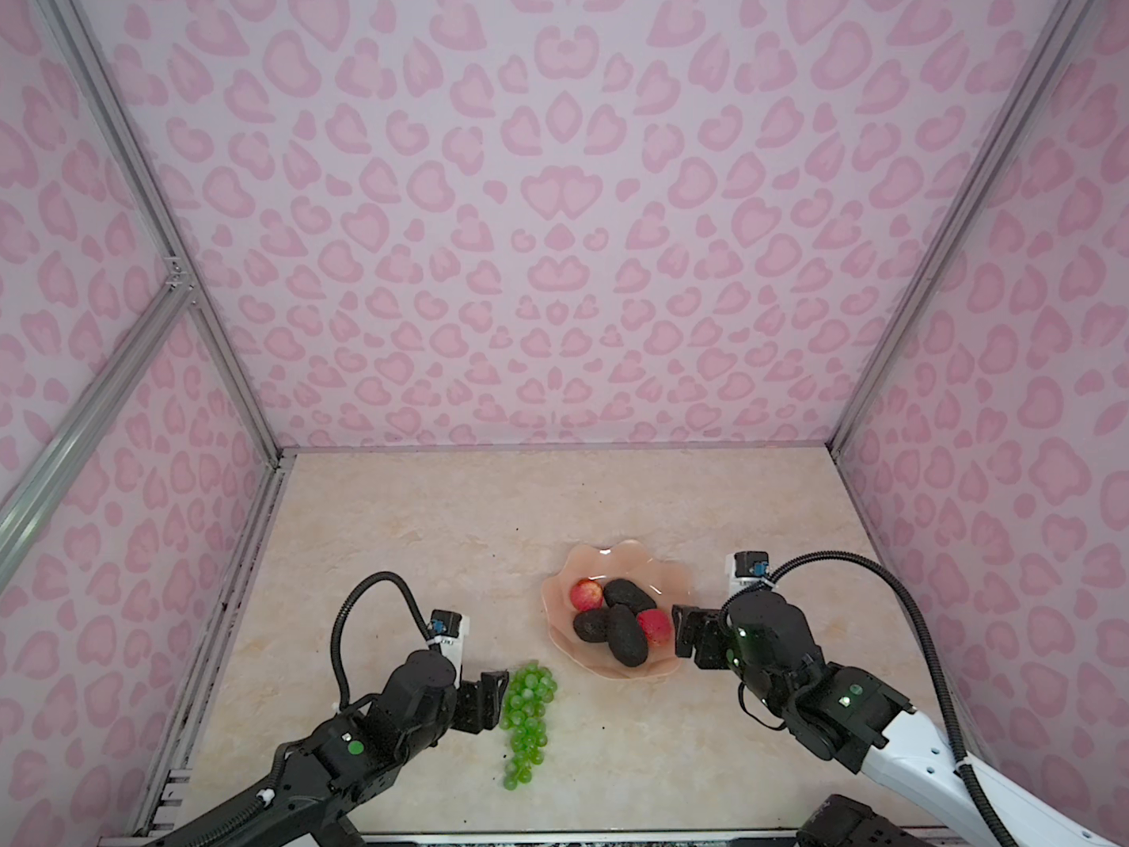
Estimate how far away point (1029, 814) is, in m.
0.453
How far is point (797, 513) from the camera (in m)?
1.134
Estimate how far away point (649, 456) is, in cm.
122.7
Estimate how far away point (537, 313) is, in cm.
103.9
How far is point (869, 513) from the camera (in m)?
1.173
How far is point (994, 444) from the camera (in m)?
0.875
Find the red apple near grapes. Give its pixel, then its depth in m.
(586, 593), 0.946 m
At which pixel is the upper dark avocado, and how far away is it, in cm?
(591, 625), 91.6 cm
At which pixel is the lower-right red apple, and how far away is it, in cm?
(657, 628), 90.0 cm
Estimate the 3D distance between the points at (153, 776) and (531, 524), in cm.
71.0
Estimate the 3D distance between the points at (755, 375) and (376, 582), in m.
0.855
